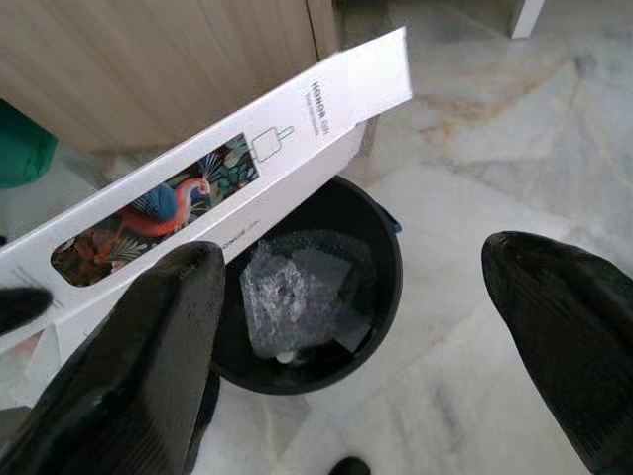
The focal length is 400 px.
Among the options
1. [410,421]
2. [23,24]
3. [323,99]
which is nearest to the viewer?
[323,99]

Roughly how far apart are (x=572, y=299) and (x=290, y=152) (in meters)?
0.23

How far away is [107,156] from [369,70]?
2.676 feet

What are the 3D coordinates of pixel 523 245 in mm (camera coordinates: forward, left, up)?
(84, -43, -2)

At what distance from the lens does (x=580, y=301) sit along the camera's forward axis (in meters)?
0.07

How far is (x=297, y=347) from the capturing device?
58.8 centimetres

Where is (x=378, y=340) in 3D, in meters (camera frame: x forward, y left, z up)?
(0.476, -0.072, -0.121)

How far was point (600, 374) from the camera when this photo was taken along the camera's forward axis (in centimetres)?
6.5

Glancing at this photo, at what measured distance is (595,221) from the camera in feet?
2.39

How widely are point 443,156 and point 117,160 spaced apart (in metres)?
0.73

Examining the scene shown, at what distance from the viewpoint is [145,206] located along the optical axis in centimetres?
21.9

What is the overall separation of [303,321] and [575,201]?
553mm

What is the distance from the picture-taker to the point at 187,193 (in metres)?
0.23

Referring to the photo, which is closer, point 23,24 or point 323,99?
point 323,99

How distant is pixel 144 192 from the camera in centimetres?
21.4

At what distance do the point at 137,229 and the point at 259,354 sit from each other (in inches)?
15.70

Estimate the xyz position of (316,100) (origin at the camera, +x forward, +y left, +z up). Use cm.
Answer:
(27.3, 0.0, 9.2)

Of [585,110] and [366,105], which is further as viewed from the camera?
[585,110]

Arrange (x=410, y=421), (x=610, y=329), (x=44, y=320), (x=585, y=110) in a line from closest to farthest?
1. (x=610, y=329)
2. (x=44, y=320)
3. (x=410, y=421)
4. (x=585, y=110)

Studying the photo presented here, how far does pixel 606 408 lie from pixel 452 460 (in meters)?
0.71

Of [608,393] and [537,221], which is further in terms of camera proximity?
[537,221]

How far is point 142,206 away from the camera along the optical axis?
0.22m

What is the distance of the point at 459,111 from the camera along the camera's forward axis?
0.83 metres
